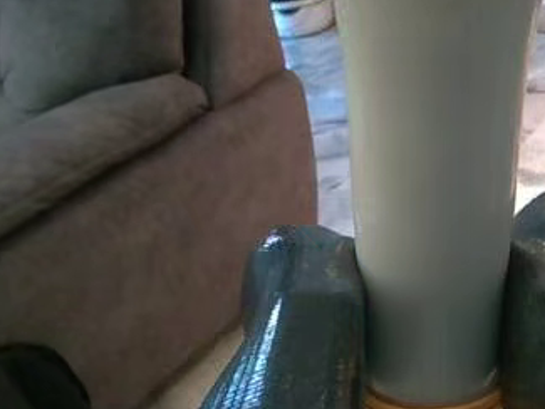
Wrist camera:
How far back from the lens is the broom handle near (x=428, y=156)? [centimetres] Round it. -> 7
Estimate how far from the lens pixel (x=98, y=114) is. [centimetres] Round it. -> 97
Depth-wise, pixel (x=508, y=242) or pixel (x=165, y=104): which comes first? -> pixel (x=508, y=242)
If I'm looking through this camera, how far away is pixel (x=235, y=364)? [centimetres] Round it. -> 7
